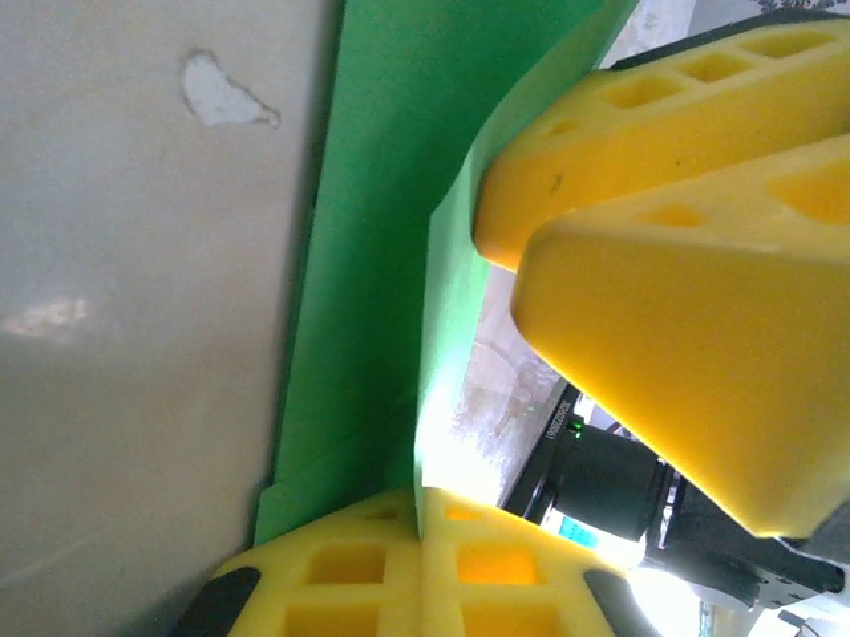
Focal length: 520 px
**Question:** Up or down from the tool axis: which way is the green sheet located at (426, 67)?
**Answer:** up

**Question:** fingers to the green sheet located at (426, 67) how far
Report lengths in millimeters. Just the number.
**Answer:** 73

